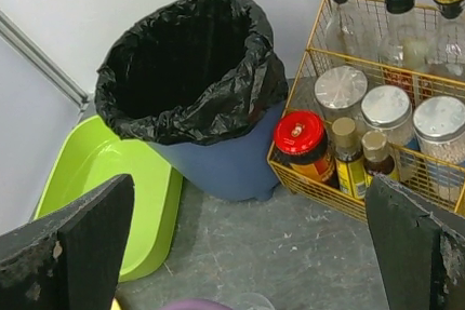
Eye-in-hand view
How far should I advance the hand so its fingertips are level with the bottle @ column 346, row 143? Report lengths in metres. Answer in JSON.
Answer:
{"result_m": 0.230}
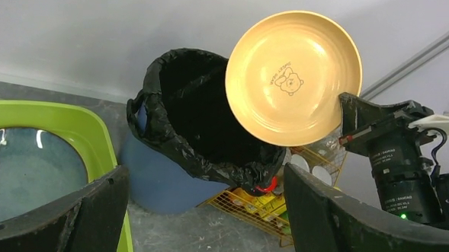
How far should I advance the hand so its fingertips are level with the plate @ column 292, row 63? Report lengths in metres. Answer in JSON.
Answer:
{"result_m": 0.291}
